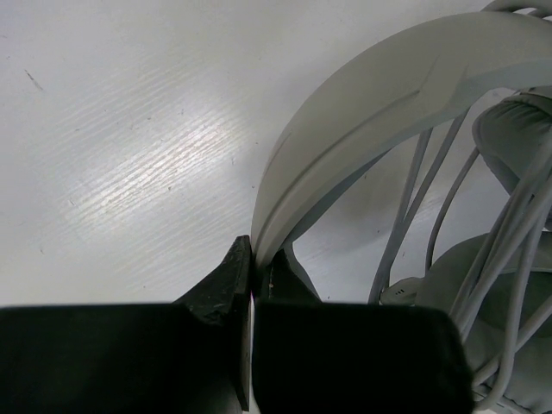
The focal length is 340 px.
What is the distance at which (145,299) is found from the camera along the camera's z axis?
29.4cm

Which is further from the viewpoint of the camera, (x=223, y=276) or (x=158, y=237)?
(x=158, y=237)

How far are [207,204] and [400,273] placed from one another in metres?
0.181

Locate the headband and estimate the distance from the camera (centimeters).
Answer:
[372,96], 9.5 centimeters

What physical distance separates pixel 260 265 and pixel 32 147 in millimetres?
244

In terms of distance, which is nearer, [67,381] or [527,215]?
[67,381]

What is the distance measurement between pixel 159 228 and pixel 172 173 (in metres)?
0.047

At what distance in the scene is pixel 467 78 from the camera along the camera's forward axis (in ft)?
0.288

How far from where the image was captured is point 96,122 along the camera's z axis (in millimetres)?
256

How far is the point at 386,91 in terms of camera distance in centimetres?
9.4

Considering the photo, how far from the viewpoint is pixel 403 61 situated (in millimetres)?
98

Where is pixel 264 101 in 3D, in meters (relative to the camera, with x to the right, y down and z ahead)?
(-0.009, -0.084, 0.261)

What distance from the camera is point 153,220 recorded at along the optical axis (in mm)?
277

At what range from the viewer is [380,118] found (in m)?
0.090

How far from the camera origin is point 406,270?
30.4cm

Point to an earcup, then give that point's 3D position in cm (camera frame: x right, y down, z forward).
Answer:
(518, 129), at (9.1, -3.0, 12.5)

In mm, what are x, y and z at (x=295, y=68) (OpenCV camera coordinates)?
(15, -108, 257)

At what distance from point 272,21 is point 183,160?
0.124 metres

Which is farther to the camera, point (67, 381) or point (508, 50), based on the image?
point (508, 50)
